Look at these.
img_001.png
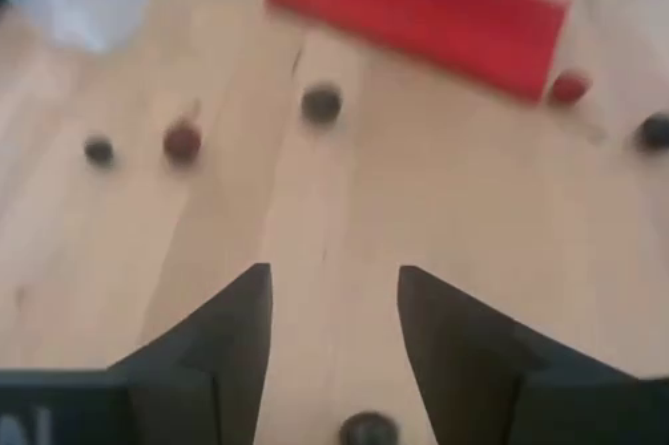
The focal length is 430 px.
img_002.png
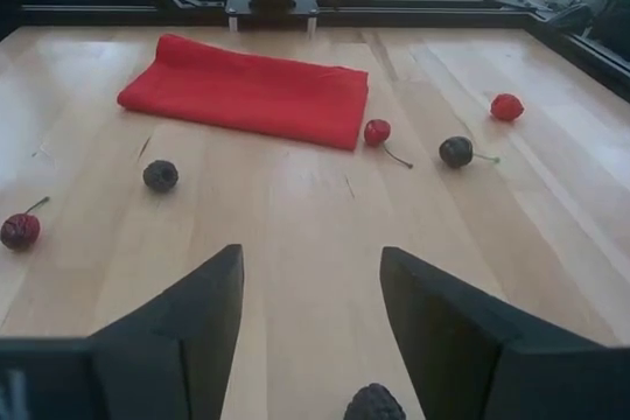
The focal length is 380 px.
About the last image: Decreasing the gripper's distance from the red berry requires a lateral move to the right.
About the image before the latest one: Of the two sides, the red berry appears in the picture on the right.
